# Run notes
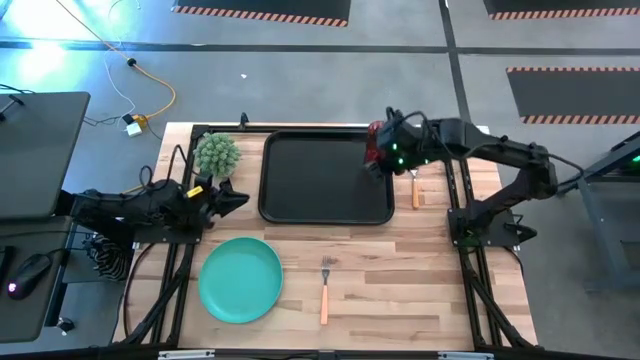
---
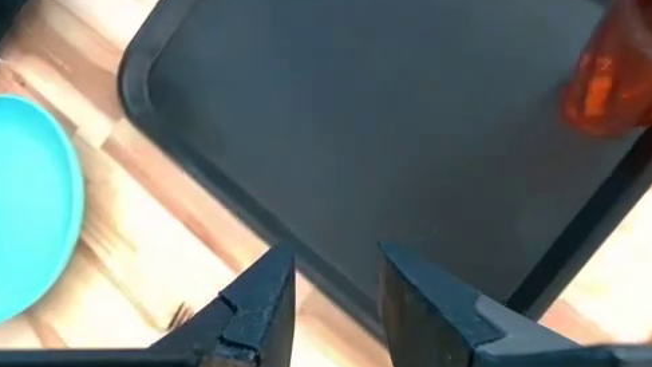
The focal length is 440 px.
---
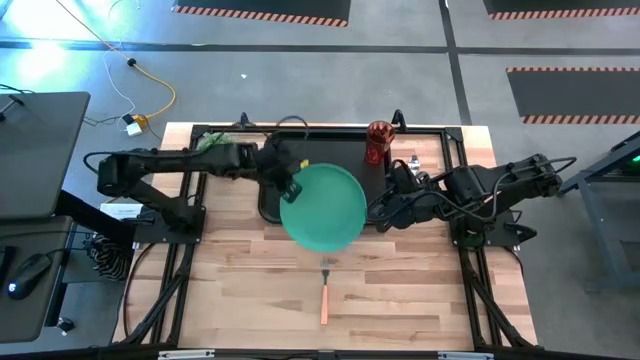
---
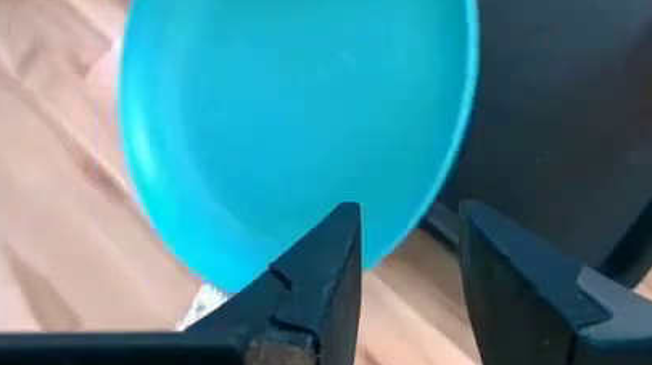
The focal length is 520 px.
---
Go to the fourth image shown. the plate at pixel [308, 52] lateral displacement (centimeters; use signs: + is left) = 4.6
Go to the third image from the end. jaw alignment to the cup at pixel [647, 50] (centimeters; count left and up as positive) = -15.0, 4.4
